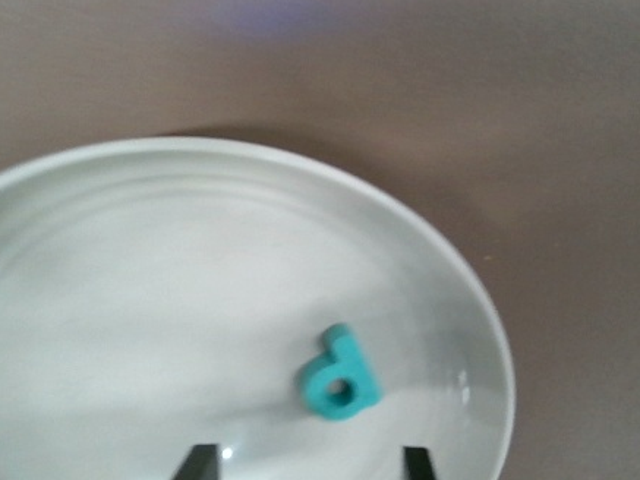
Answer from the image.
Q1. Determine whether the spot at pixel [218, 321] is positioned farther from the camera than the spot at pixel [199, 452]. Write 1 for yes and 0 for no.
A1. 1

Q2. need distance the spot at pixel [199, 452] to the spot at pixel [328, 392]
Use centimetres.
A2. roughly 5 centimetres

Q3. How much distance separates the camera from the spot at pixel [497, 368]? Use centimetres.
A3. Around 17 centimetres.

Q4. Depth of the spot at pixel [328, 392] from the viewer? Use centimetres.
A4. It's 19 centimetres away.

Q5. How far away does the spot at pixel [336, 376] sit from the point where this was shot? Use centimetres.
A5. It's about 19 centimetres away.

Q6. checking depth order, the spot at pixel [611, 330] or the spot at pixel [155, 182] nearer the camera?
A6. Pretty sure it's the spot at pixel [155, 182].

